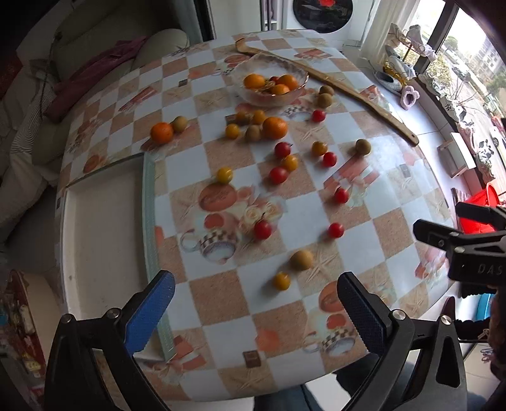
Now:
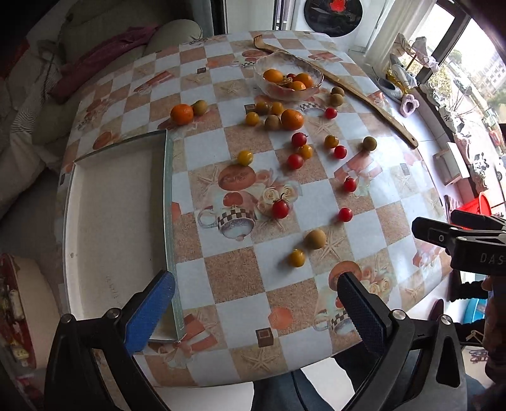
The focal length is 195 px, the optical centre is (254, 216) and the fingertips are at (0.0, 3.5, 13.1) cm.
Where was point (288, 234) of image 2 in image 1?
[272, 255]
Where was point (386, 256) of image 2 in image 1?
[385, 271]
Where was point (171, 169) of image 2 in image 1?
[152, 193]
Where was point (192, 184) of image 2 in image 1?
[174, 206]
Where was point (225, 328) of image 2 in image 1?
[213, 350]
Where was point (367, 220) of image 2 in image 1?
[362, 233]
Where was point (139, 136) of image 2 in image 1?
[122, 160]
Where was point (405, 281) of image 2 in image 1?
[406, 296]
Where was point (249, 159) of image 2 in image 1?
[228, 176]
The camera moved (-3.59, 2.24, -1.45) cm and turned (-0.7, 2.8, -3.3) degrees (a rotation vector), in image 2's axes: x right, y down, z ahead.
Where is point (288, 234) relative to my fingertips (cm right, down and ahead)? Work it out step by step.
In image 1: (272, 255)
Lens distortion: small
With the camera's turn undone = (272, 255) rotated by (0.7, -2.8, 3.3) degrees = (260, 253)
Parallax in x = 260 - 288 = -28 px
Pixels from centre = 260 - 254 = 6 px
Depth = (focal length * move right - pixels from centre * move ahead) / parallax = (195 * (-3.59) - 6 * (-1.45)) / (-28) = (-700.05 - (-8.7)) / (-28) = -691.35 / (-28) = 24.7 cm
Right of the camera = (x - centre x) * depth / focal length = (288 - 254) * 24.7 / 195 = 4.3 cm
Down from the camera = (y - centre y) * depth / focal length = (234 - 216) * 24.7 / 195 = 2.3 cm
Offset = (right, down, depth) - fingertips = (4.3, 2.3, 24.7) - (0.0, 3.5, 13.1) = (4.3, -1.2, 11.6) cm
Between the fingers? no
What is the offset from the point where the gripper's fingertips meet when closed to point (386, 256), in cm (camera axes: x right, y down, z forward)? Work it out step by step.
In image 1: (385, 271)
Lens distortion: too large to triangulate
Estimated depth ~ 24.4 cm
Right of the camera ~ 20.1 cm
Down from the camera ~ 6.2 cm
Offset = (right, down, depth) - fingertips = (20.1, 6.2, 24.4) - (0.0, 3.5, 13.1) = (20.1, 2.7, 11.3) cm
Between the fingers? no
